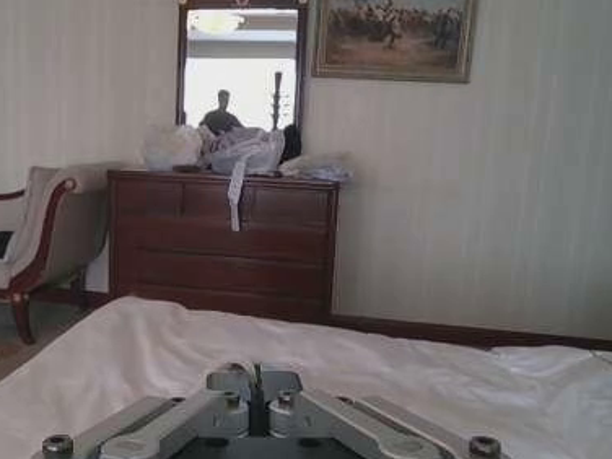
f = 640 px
viewer distance to pixel 52,365 (meters): 1.3
viewer distance to pixel 131,158 (meters): 3.7
viewer distance to pixel 472,331 (meters): 3.7
viewer distance to pixel 176,253 (meters): 3.2
viewer distance to pixel 80,194 (meters): 3.2
viewer distance to pixel 8,227 (meters): 3.6
